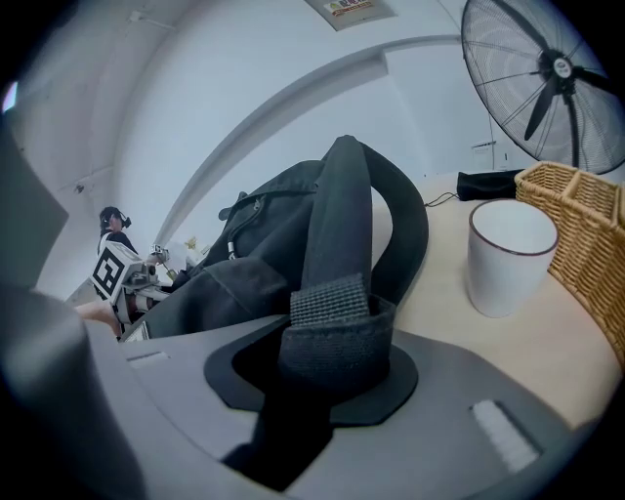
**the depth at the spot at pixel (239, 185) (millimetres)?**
about 1141 mm

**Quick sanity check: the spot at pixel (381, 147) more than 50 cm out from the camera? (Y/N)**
Y

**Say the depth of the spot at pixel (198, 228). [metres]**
about 1.486 m

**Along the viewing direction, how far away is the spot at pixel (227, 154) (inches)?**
about 39.6 in

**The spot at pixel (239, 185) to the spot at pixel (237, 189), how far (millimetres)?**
about 52 mm

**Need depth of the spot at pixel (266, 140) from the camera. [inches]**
about 36.3 in

